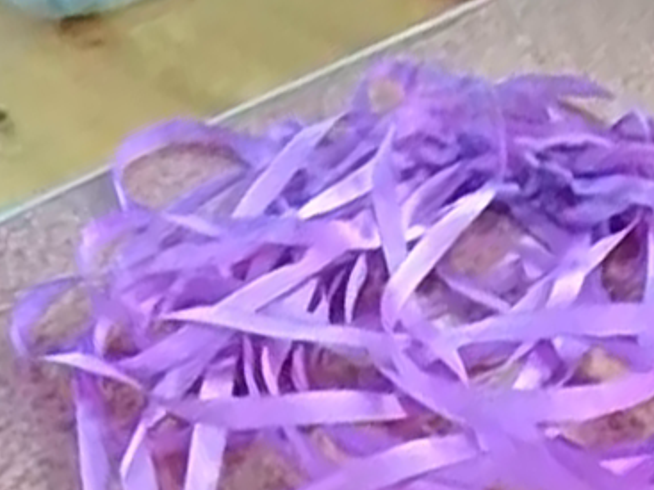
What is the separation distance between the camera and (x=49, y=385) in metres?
0.42

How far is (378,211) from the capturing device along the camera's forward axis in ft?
1.46

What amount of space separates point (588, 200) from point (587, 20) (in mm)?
186

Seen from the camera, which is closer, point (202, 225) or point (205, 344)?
point (205, 344)

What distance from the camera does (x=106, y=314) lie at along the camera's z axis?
1.426 feet

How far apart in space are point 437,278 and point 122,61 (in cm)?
30.5

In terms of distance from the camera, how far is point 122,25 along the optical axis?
27.41 inches

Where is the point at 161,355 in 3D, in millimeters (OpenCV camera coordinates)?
(-54, 36, 405)

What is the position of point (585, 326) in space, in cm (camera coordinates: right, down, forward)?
(8.4, 2.7, 39.4)

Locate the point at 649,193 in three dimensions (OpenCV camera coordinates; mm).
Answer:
(119, -19, 442)

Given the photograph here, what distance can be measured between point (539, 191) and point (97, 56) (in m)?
0.31

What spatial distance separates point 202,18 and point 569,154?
284 millimetres

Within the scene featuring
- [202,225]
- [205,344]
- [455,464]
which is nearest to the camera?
[455,464]

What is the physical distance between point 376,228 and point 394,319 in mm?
44

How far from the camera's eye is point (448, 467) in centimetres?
34.3

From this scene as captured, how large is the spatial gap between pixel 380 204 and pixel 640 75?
169 millimetres

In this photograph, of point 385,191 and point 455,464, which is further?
point 385,191

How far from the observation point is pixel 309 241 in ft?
1.45

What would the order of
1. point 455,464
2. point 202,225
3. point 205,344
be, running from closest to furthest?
point 455,464
point 205,344
point 202,225

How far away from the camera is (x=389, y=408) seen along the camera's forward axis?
37.1 cm

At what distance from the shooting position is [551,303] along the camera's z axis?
0.40 meters

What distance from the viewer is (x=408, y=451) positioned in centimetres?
33.8
